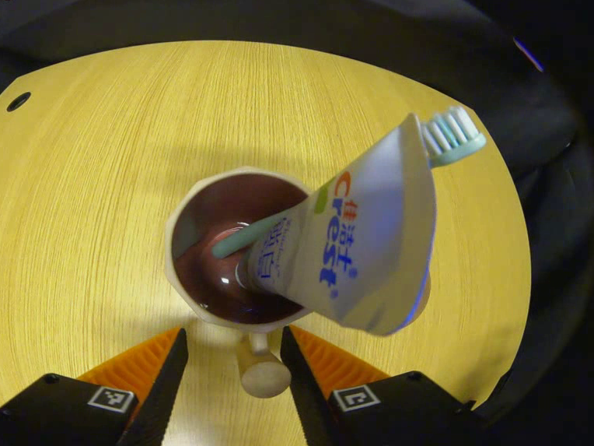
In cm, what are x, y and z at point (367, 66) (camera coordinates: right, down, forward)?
(16.8, -35.6, 40.0)

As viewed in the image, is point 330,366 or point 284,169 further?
point 284,169

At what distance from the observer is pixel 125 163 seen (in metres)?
0.23

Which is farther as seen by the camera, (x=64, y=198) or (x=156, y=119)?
(x=156, y=119)

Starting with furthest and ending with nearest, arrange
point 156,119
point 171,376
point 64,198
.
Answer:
point 156,119 → point 64,198 → point 171,376

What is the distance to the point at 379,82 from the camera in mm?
402

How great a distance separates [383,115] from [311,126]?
0.16m

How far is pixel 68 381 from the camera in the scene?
0.04 metres

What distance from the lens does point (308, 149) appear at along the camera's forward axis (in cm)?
30.0

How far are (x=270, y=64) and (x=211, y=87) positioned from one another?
0.398ft

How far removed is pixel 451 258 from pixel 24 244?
22.08 inches

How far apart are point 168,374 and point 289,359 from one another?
6.7 centimetres

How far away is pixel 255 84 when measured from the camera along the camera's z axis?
32.3cm

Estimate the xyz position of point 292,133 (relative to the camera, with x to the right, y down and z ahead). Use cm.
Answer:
(-0.1, -13.1, 30.4)

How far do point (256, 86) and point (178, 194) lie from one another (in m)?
0.23

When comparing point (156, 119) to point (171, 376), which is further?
point (156, 119)

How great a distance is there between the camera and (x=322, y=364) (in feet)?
0.32

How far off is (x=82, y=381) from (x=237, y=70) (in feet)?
1.46

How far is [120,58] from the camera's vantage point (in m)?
0.27

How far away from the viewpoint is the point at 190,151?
255mm

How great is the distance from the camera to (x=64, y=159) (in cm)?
20.3

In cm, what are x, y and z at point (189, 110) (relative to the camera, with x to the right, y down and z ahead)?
(-13.3, -17.4, 27.7)

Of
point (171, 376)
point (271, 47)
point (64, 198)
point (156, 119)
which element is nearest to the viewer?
point (171, 376)
